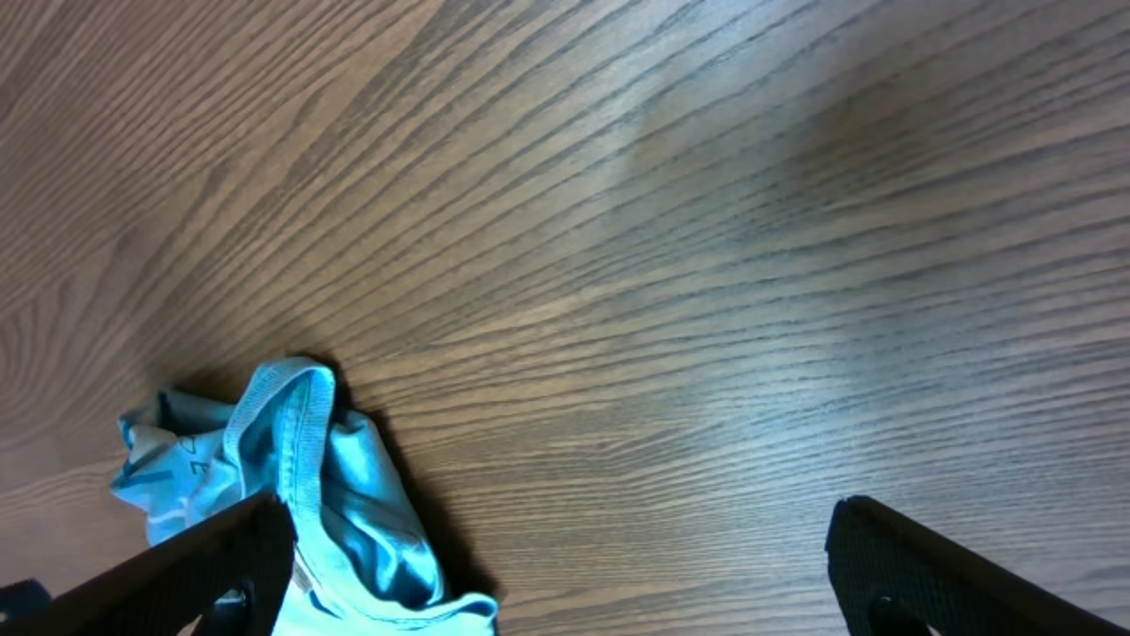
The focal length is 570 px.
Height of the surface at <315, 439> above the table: 31 millimeters
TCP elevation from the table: 140 millimeters
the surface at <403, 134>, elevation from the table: 0 millimeters
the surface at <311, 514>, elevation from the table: 53 millimeters
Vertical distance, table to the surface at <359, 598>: 55 millimeters
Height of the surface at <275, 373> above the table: 23 millimeters
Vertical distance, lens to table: 204 millimeters
